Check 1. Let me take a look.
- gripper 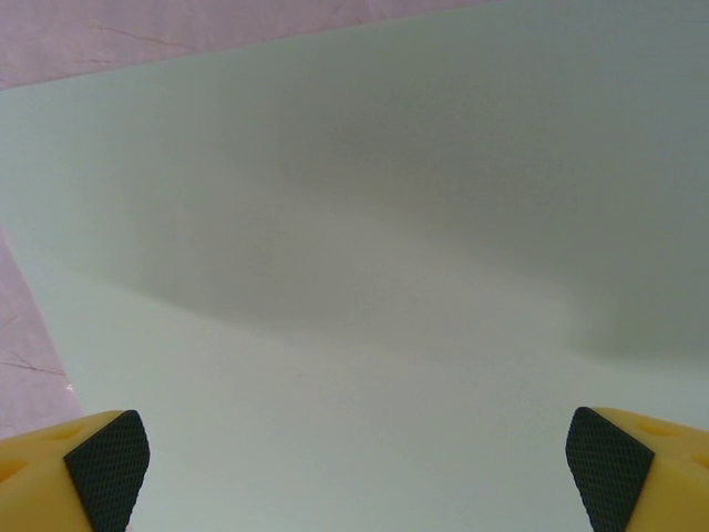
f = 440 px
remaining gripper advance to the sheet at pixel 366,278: 28 mm.
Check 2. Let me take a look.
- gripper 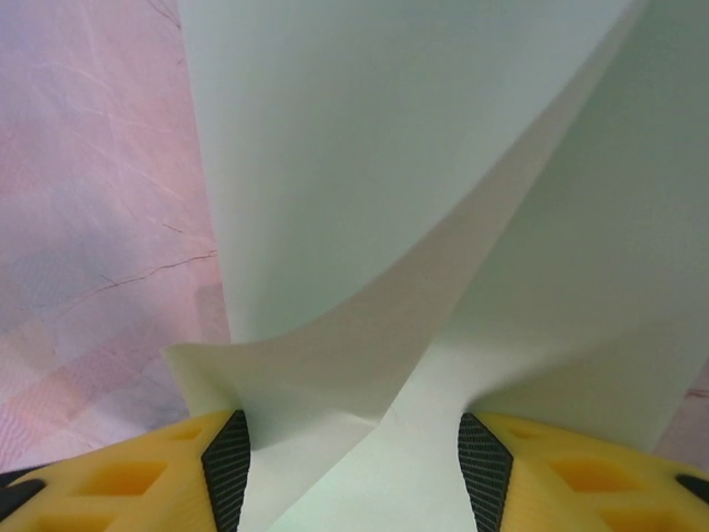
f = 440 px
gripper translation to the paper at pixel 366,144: Right 1 mm, up 58 mm, forward 9 mm.
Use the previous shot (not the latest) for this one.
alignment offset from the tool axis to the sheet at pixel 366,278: Right 3 mm, up 22 mm.
